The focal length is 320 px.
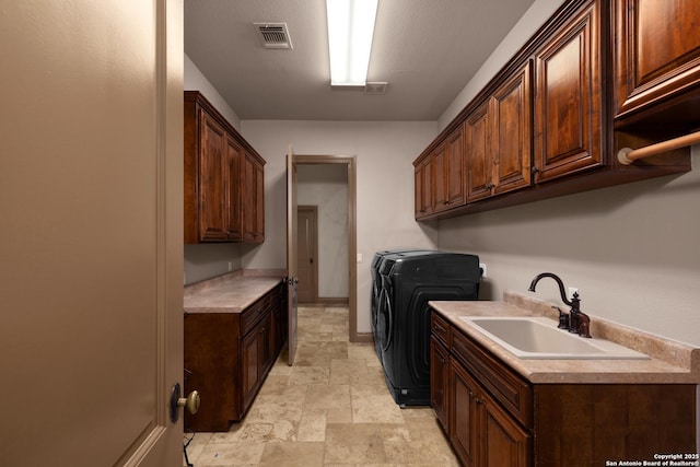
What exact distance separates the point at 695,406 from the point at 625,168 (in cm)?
88

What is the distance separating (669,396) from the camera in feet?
3.73

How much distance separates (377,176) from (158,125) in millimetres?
3605

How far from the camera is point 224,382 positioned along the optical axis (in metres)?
2.24

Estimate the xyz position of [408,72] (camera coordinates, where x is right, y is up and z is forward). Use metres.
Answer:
(0.55, 1.52, 3.00)

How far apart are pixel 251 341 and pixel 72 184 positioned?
7.45 feet

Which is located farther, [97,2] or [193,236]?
[193,236]

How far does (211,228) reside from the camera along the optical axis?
248 cm

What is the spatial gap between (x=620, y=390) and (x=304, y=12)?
2686 millimetres

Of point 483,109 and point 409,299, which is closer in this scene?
point 483,109

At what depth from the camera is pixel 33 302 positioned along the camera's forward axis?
411mm

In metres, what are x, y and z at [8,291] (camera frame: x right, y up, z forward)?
(-0.41, -0.07, 0.38)

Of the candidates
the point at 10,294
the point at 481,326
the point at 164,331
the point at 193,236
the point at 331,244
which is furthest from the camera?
the point at 331,244

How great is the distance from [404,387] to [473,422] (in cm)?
101

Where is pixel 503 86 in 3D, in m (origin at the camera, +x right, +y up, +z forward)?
(0.90, 0.86, 1.86)

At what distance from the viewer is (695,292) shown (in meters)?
1.20

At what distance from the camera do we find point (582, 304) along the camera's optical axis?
173cm

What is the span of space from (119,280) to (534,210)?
231 cm

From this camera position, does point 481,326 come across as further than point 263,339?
No

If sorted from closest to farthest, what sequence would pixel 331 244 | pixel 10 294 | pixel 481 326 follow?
pixel 10 294
pixel 481 326
pixel 331 244

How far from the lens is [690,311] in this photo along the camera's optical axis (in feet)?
3.97

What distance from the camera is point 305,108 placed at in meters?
3.77

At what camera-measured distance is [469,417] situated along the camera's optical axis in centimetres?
171
